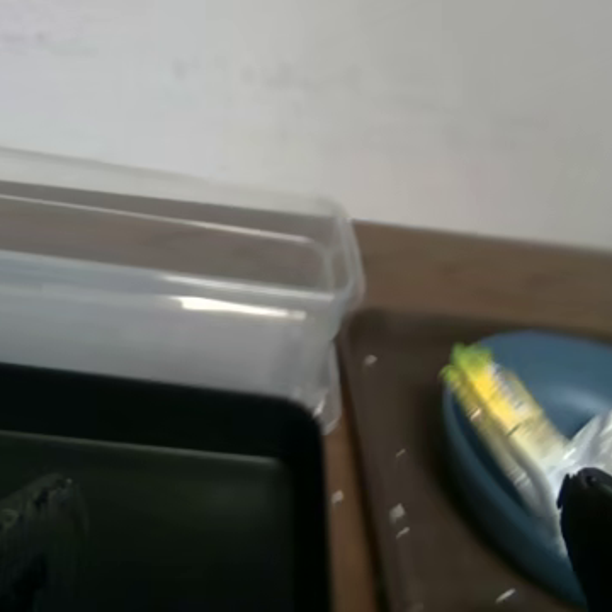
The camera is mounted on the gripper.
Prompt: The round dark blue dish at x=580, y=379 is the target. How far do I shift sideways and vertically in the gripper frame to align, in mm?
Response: 185mm right / 146mm down

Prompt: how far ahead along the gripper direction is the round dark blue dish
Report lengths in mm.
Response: 256mm

